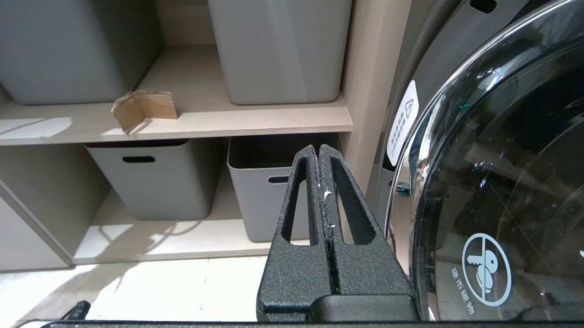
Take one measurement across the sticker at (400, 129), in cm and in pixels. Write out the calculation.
Real size ≈ 8.2 cm
Edge pixels: (389, 158), (416, 89)
Size in pixels = √((416 − 389)² + (158 − 89)²) = 74 px
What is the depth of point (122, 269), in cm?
78.7
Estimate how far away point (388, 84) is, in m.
0.423
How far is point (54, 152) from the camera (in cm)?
71.2
